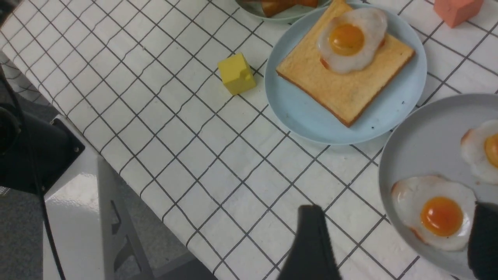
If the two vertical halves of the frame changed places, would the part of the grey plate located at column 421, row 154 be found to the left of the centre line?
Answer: Yes.
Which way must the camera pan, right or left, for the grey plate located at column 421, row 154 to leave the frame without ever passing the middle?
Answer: Left.
